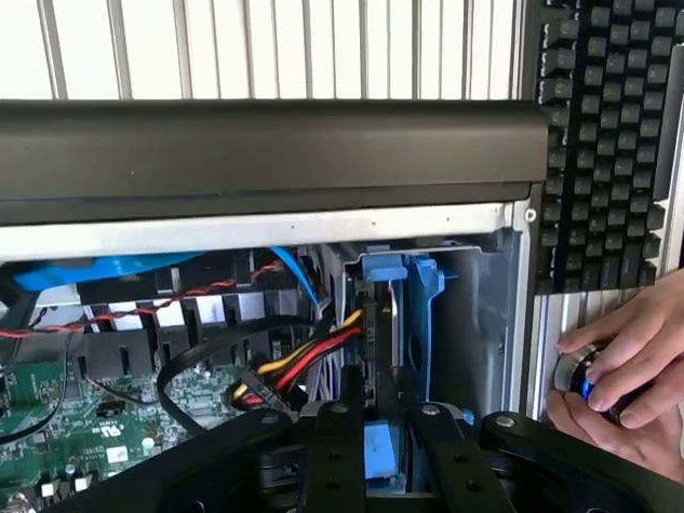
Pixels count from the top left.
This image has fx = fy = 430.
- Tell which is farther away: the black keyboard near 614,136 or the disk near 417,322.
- The farther one is the black keyboard.
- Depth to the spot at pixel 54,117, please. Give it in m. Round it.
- Approximately 0.13 m.
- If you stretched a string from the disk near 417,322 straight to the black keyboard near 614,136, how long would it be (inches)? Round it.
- About 9 in.
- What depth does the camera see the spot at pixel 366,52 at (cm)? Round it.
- It's roughly 31 cm from the lens.
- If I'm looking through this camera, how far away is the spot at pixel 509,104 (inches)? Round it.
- 6 in.
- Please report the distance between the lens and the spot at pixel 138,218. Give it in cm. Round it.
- Maybe 14 cm.
